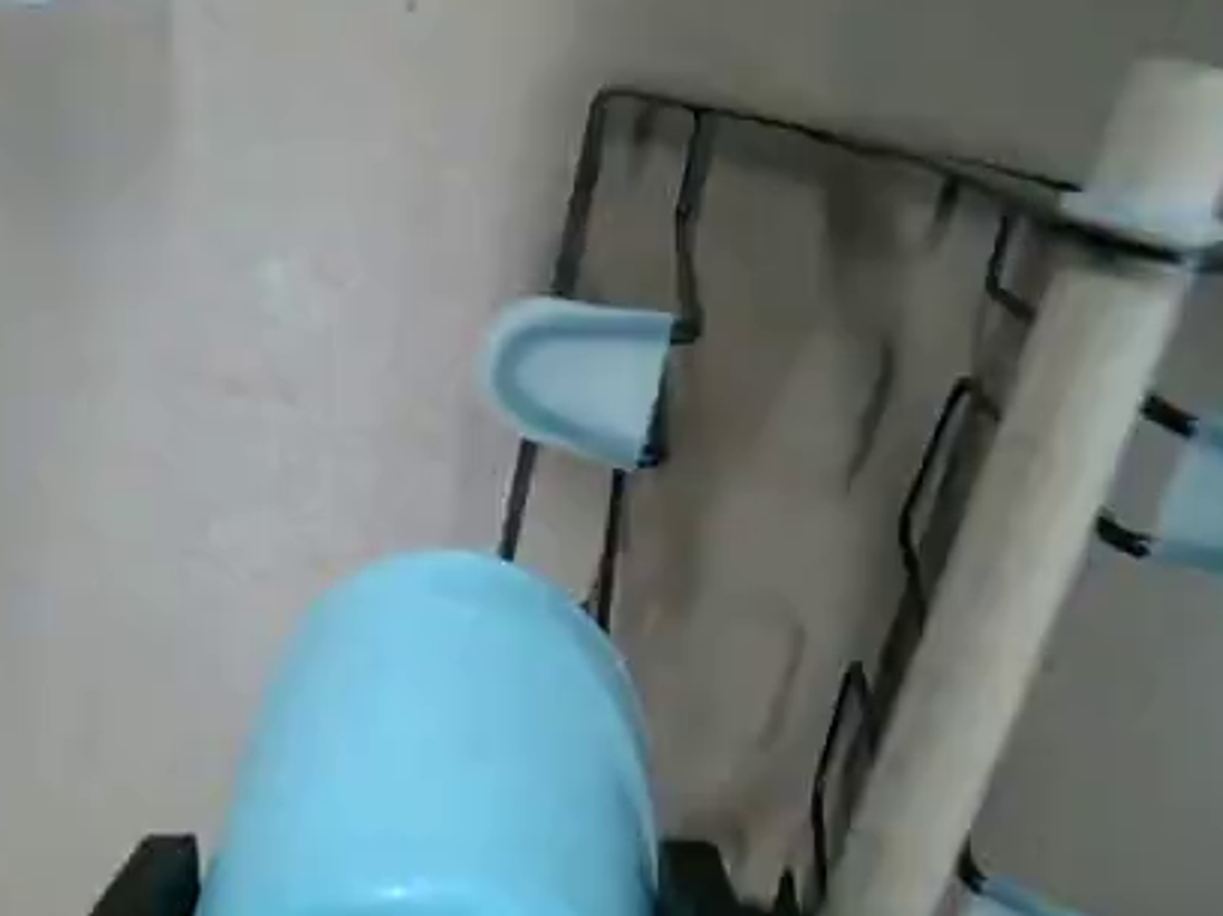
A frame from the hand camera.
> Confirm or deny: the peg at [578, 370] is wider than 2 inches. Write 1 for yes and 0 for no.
0
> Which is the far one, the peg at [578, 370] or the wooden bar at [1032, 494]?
the peg
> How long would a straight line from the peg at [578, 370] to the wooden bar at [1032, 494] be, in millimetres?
~57 millimetres
